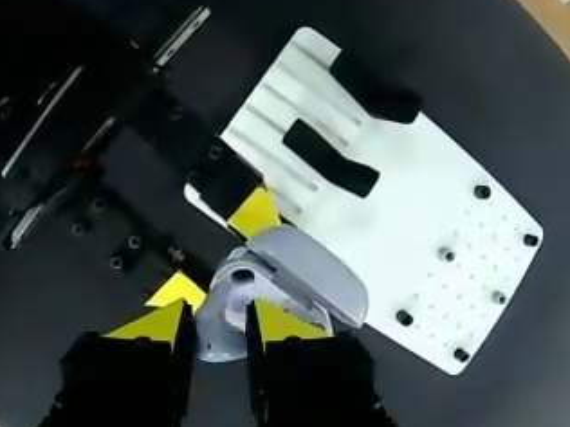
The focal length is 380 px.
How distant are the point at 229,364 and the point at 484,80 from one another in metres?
0.324

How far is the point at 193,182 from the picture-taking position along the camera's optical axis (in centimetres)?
13.1

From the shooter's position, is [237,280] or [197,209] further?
[197,209]

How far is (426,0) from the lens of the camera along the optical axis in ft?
0.928

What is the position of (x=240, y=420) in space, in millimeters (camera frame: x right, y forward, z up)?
(-32, 293, -180)

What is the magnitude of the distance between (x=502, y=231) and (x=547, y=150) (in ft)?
0.331

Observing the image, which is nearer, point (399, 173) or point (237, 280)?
point (237, 280)

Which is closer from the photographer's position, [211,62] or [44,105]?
[44,105]

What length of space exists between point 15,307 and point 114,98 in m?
0.248

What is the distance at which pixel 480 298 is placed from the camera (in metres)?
0.305

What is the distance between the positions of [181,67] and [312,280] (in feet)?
0.692

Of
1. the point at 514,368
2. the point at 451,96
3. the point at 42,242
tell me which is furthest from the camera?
the point at 514,368

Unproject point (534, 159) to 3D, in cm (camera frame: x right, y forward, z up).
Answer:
(24.3, 30.9, 4.3)

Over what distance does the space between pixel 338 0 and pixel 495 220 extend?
0.750 ft

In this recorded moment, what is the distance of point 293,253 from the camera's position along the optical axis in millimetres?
120

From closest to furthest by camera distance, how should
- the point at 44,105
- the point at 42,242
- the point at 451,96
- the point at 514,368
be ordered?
the point at 44,105 → the point at 42,242 → the point at 451,96 → the point at 514,368

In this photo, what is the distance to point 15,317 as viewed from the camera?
259 mm

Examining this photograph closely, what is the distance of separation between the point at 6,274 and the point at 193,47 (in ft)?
0.802

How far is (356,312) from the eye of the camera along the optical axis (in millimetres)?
121

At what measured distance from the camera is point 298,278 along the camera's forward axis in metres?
0.118

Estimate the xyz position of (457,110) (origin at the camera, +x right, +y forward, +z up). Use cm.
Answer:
(14.9, 29.4, 8.2)

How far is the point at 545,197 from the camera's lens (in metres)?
0.314

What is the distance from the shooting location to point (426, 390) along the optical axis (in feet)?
1.027
